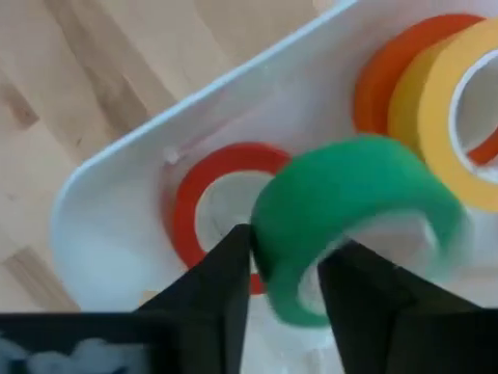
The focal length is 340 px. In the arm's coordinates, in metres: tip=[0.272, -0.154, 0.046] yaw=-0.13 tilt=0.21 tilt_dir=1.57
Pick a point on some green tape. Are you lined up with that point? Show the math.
Green tape: at (348, 224)
Spot straight below the gripper: (290, 244)
Error right in the picture ~ 0.011 m
Error up in the picture ~ 0.014 m
Picture right, in the arm's axes = (cos(yaw), sin(yaw)) = (cos(-0.13), sin(-0.13)) = (0.992, -0.130)
Picture up, in the arm's axes = (-sin(yaw), cos(yaw)) = (0.130, 0.992)
Move = error right * picture right + error up * picture up = 0.011 * (0.992, -0.130) + 0.014 * (0.130, 0.992) = (0.013, 0.012) m
New position = tip + move = (0.272, -0.154) + (0.013, 0.012) = (0.285, -0.142) m
Distance to move = sqrt(0.013**2 + 0.012**2) = 0.018 m
Lined up (within 0.02 m)? 0.018 < 0.02, so yes
